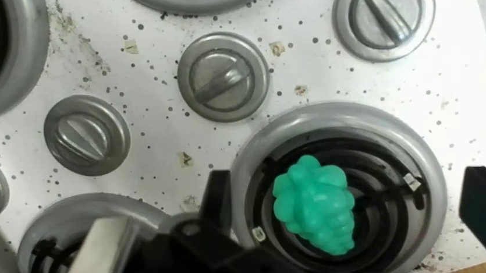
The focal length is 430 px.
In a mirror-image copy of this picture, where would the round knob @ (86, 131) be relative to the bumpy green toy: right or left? right
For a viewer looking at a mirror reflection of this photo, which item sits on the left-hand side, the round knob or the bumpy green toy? the bumpy green toy
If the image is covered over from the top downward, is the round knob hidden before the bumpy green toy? yes
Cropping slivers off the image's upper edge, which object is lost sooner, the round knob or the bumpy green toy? the round knob
